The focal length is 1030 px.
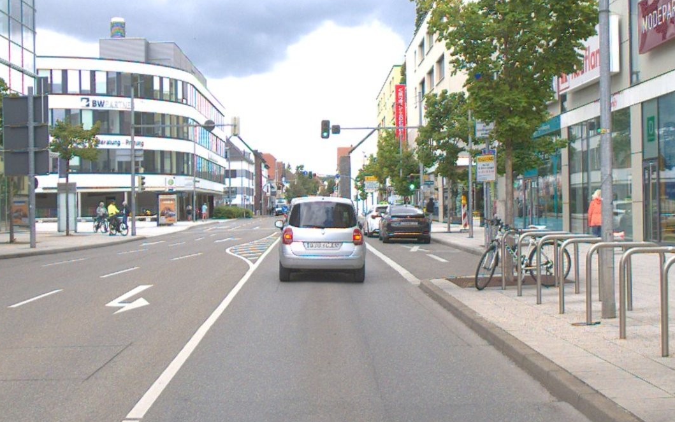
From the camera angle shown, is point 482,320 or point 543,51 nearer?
point 482,320

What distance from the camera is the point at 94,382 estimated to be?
8.65 metres

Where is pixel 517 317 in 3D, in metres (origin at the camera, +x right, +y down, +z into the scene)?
(2.18, 1.23, 12.51)

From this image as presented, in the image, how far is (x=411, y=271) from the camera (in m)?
22.5

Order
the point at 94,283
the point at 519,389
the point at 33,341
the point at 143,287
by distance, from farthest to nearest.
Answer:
1. the point at 94,283
2. the point at 143,287
3. the point at 33,341
4. the point at 519,389

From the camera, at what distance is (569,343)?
10249mm

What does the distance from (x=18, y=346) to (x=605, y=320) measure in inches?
259

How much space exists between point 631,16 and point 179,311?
18.3m

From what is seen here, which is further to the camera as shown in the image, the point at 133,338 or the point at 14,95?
the point at 14,95

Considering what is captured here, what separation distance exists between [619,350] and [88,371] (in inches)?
192

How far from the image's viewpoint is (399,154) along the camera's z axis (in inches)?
2641

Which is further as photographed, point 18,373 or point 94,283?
point 94,283

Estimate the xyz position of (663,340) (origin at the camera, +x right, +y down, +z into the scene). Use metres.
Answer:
(3.20, 1.21, 10.10)

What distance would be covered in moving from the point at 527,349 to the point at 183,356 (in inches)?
132

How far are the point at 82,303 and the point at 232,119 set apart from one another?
4051 centimetres

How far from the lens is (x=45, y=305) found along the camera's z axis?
1592 cm

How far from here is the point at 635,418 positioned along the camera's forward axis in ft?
22.2

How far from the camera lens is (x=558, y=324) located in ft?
38.4

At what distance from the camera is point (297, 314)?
13876 mm

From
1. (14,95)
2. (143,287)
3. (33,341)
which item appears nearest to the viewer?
(33,341)

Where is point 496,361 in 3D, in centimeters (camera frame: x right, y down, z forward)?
(154, 139, 998)

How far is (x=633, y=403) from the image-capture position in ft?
23.7

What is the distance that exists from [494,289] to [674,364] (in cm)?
758
